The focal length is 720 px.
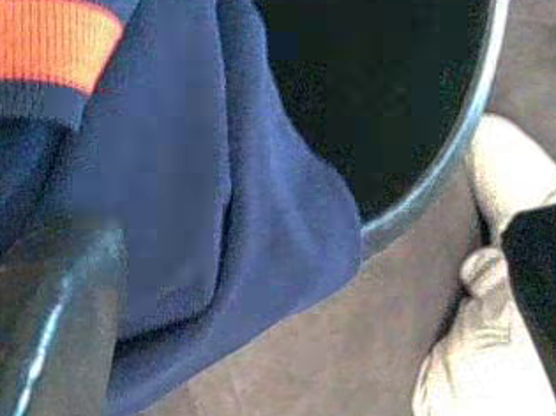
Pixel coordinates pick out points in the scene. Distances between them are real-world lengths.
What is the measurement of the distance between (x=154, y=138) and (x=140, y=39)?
0.058ft

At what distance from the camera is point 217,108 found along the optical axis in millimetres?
132

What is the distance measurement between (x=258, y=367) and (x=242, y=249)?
0.553 m

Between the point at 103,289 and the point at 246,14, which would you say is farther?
the point at 246,14

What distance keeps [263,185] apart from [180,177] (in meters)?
0.021

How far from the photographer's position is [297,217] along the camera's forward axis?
0.491 feet

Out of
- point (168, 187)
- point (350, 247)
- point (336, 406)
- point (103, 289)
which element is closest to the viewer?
point (103, 289)

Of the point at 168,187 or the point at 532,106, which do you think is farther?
the point at 532,106

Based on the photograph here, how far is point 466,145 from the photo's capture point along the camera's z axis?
0.964 ft

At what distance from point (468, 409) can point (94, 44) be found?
748 millimetres

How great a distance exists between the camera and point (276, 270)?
0.146 meters

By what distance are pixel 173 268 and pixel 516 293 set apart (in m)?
0.056

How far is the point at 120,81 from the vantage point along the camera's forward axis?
120mm

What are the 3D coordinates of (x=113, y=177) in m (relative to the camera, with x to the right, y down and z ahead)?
(-0.027, -0.005, 0.116)

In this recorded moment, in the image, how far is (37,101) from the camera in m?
0.099

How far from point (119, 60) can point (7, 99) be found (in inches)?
1.09

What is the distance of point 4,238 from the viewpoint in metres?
0.103

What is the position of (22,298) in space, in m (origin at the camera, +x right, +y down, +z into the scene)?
(-0.025, 0.009, 0.069)

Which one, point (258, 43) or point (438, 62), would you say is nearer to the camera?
point (258, 43)

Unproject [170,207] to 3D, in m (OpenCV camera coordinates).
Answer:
(-0.019, 0.000, 0.124)

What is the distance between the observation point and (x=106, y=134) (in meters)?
0.116

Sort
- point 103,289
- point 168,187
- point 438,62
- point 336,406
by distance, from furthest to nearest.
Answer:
point 336,406 > point 438,62 > point 168,187 > point 103,289

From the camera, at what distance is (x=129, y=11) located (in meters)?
0.118
